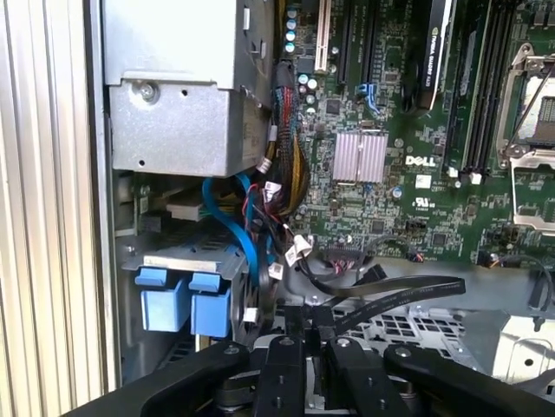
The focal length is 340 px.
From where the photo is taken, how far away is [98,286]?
0.189 meters

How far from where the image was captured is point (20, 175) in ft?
1.193

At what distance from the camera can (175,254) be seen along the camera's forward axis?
20.6 cm

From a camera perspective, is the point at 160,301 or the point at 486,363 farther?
the point at 486,363

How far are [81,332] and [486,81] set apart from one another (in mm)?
485

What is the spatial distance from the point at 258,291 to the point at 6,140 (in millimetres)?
323

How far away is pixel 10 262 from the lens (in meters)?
0.385

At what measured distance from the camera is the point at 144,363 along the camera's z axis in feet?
0.824

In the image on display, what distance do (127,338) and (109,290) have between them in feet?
0.160

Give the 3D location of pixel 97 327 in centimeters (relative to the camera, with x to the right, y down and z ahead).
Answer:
(-10.3, 6.6, 19.3)

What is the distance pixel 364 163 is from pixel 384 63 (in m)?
0.085

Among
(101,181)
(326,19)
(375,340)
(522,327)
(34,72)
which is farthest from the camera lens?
(34,72)

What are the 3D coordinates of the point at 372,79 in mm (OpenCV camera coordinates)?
(81, -114, 293)

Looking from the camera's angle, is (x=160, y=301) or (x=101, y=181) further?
(x=160, y=301)

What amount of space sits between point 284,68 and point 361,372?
20.8 cm

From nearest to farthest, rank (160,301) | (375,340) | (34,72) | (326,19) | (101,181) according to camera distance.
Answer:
(101,181)
(160,301)
(326,19)
(375,340)
(34,72)

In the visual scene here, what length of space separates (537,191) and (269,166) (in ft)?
0.785

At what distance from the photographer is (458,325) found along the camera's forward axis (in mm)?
330

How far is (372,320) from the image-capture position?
1.087ft

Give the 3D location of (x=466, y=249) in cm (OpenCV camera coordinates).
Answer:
(17.7, 3.5, 31.9)

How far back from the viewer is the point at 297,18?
11.21 inches

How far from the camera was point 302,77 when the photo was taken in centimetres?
29.1
